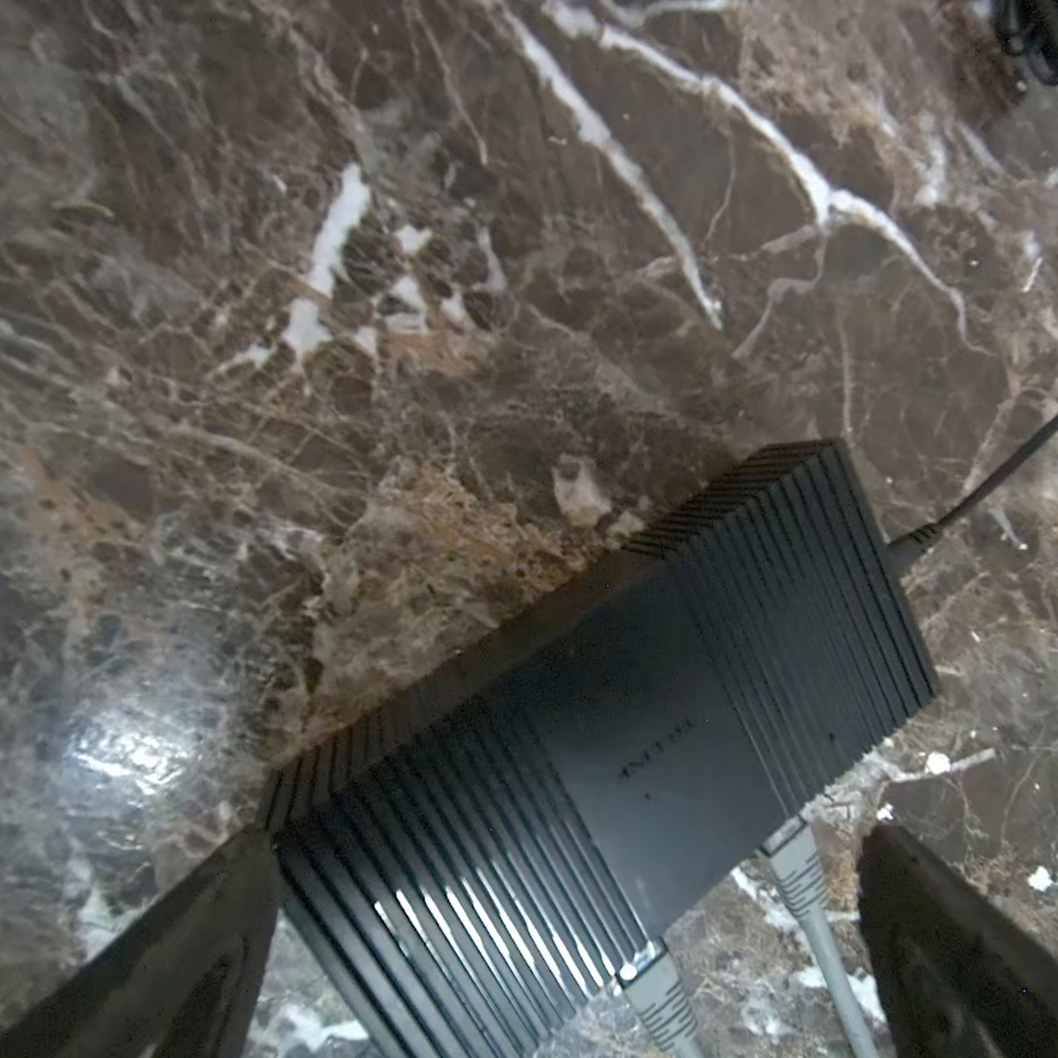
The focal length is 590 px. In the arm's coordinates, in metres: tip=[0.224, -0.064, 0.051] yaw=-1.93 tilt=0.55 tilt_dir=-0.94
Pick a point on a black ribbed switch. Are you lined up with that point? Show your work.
Black ribbed switch: pixel (642, 715)
Where the gripper would land: (528, 817)
Offset right in the picture ≈ 0.024 m
Offset up in the picture ≈ 0.015 m
Picture right, in the arm's axes = (cos(yaw), sin(yaw)) = (cos(-1.93), sin(-1.93)) = (-0.352, -0.936)
Picture up, in the arm's axes = (-sin(yaw), cos(yaw)) = (0.936, -0.352)
Move = offset right × picture right + offset up × picture up = 0.024 × (-0.352, -0.936) + 0.015 × (0.936, -0.352) = (0.006, -0.028) m
Target = tip + move = (0.224, -0.064) + (0.006, -0.028) = (0.230, -0.092) m
Length of the move = √(0.006² + (-0.028)²) = 0.029 m
Lined up (within 0.02 m)? 0.029 ≥ 0.02, so no
